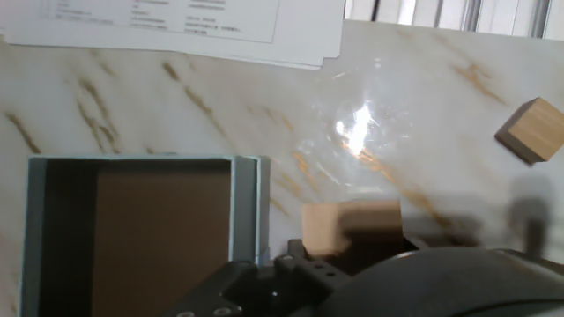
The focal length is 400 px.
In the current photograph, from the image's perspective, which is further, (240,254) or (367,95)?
(367,95)

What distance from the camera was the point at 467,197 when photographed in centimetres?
28.7

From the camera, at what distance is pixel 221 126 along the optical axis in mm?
321

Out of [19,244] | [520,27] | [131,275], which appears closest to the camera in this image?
[520,27]

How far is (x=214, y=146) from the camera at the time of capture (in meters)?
0.32

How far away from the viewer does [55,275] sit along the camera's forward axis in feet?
0.92

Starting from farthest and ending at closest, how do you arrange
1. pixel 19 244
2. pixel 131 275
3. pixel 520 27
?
1. pixel 19 244
2. pixel 131 275
3. pixel 520 27

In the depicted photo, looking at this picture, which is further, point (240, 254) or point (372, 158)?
point (372, 158)

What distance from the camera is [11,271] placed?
0.35 metres

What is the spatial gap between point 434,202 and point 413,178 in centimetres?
2.3

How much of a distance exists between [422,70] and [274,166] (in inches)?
5.20

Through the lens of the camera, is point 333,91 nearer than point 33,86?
Yes

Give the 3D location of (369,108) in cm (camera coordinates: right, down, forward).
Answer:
(6.2, -3.9, 30.1)

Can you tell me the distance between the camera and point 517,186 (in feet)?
0.92

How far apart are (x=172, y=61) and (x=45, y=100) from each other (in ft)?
0.40

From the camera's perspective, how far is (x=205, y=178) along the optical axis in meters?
0.32

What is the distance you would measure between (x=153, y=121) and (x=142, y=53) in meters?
0.06

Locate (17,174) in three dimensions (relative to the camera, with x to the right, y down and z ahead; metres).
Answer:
(-0.237, 0.013, 0.351)

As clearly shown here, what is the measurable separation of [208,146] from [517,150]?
0.23 meters

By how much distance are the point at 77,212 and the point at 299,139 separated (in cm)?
17.9

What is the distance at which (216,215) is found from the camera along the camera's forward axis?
31.5cm

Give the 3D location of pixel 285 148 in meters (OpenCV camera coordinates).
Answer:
(-0.001, -0.009, 0.311)

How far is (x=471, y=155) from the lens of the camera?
11.31 inches
